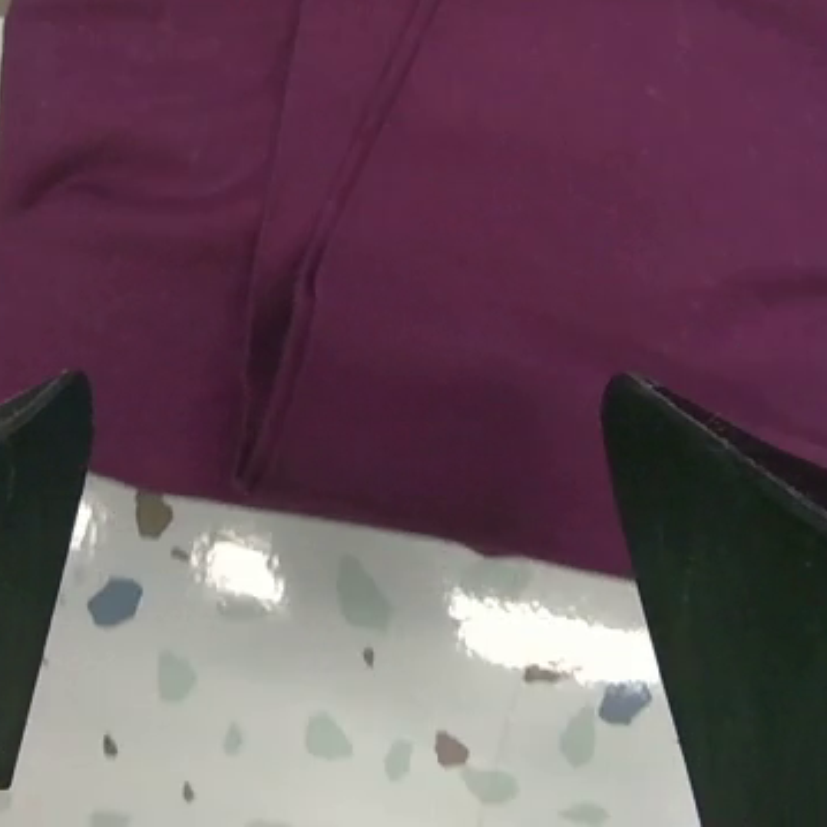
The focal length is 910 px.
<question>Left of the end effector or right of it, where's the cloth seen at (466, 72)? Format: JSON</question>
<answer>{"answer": "right"}</answer>
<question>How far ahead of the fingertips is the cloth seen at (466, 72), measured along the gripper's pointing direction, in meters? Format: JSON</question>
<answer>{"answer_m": 0.095}</answer>
